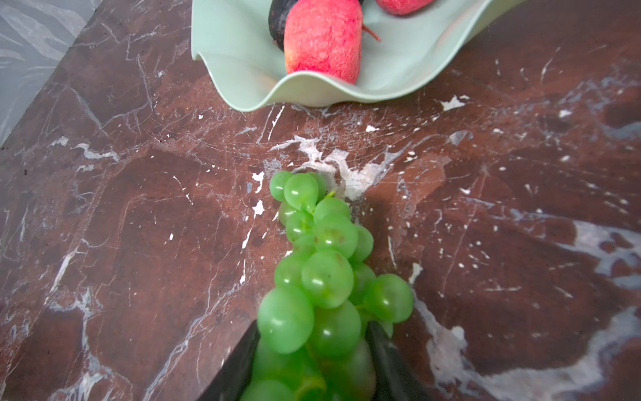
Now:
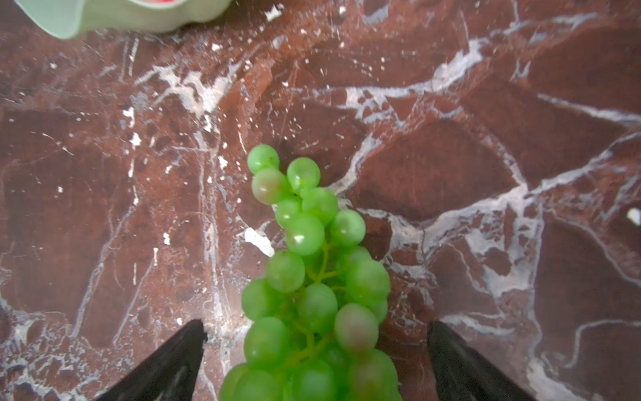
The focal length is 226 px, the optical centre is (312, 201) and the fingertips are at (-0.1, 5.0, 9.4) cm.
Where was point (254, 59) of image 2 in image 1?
[421, 152]
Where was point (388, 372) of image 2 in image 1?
out of view
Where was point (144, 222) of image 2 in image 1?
[246, 309]
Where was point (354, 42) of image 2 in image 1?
[588, 159]
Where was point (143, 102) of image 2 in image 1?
[275, 170]
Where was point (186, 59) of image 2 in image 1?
[332, 136]
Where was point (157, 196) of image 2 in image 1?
[267, 282]
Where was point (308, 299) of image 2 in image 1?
out of view
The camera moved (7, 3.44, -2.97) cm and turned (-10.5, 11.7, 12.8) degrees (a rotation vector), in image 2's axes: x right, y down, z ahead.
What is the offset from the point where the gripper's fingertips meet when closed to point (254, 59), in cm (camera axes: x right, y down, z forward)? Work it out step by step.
In image 1: (421, 152)
Lens distortion: small
Without the rotation = (421, 152) rotated by (10.5, -11.7, -12.8) degrees = (356, 93)
Disparity in x = 356 − 254 = 102 px
Pixels from centre = 356 − 312 = 44 px
Depth = (focal length × move right − pixels from centre × move ahead) / disparity = (226 × 7 − 44 × (-2.97)) / 102 = (1582 − (-130.68)) / 102 = 1712.68 / 102 = 16.8 cm
Right of the camera ≈ -4.3 cm
Down from the camera ≈ -9.9 cm
Offset = (right, down, depth) − fingertips = (-4.3, -9.9, 16.8) − (-0.1, 5.0, 9.4) = (-4.2, -14.9, 7.4) cm
Is that point where the fingertips would close? no
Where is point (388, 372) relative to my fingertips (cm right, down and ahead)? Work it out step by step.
In image 1: out of view, so can't triangulate
Depth ≈ 9.0 cm
Right of the camera ≈ 3.0 cm
Down from the camera ≈ 6.4 cm
Offset = (right, down, depth) − fingertips = (3.0, 6.4, 9.0) − (-0.1, 5.0, 9.4) = (3.1, 1.4, -0.4) cm
Is that point where the fingertips would close? maybe
